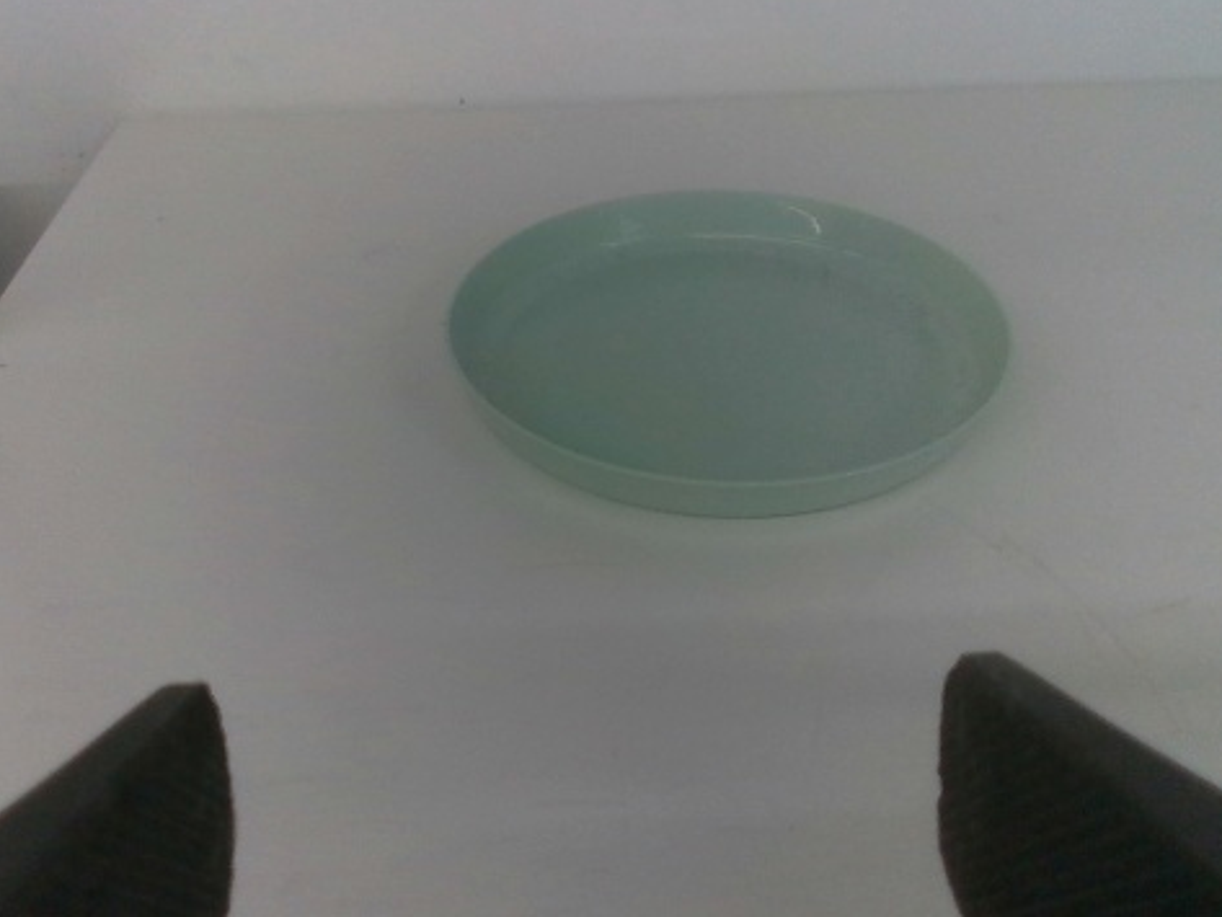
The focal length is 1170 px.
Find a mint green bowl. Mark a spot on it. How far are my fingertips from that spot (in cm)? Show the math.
Where the fingertips would meet: at (596, 757), depth ≈ 11.9 cm
Mint green bowl: at (727, 347), depth ≈ 41.5 cm
Ahead = object depth − fingertip depth = 41.5 − 11.9 = 29.6 cm
Right of the fingertips ≈ 5.6 cm
Down from the fingertips ≈ -6.9 cm
Distance = √(ahead² + right² + down²) = √(29.6² + 5.6² + (-6.9)²) = 30.9 cm
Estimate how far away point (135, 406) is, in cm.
39.9
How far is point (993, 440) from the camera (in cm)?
37.2
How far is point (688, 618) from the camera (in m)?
0.313
